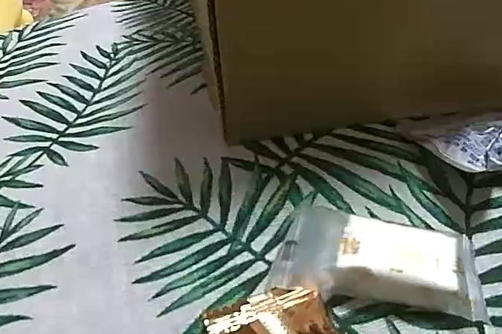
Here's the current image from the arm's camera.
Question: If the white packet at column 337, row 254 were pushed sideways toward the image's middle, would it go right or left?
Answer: left

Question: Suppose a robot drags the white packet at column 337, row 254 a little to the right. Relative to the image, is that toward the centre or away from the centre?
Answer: away from the centre

